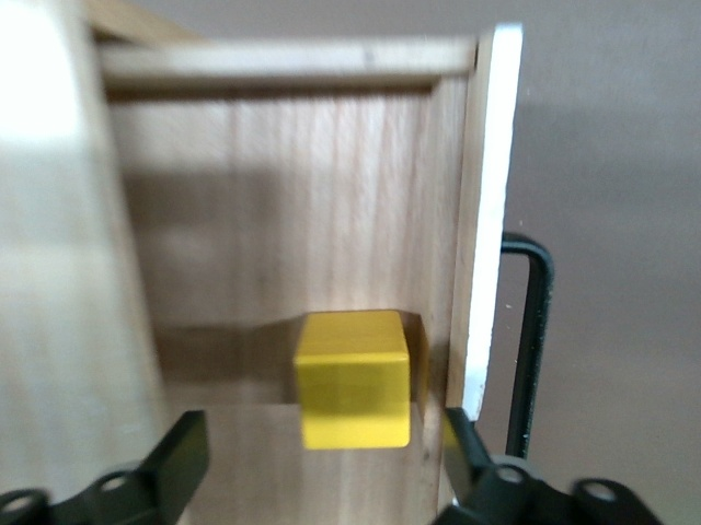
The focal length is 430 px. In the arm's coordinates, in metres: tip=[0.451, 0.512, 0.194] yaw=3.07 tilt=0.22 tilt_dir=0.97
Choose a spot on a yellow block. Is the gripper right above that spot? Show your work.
Yellow block: pixel (352, 378)
Going straight down, the gripper lands at: (327, 411)
Gap right in the image ≈ 0.011 m
Gap up in the image ≈ 0.016 m
Image right, in the arm's axes = (cos(yaw), sin(yaw)) = (cos(3.07), sin(3.07)) = (-0.997, 0.072)
Image up, in the arm's axes = (-sin(yaw), cos(yaw)) = (-0.072, -0.997)
Move = gap right × image right + gap up × image up = 0.011 × (-0.997, 0.072) + 0.016 × (-0.072, -0.997) = (-0.012, -0.015) m
New position = tip + move = (0.451, 0.512) + (-0.012, -0.015) = (0.439, 0.497) m
Distance to move = √((-0.012)² + (-0.015)²) = 0.019 m
Lined up (within 0.02 m)? 0.019 < 0.02, so yes
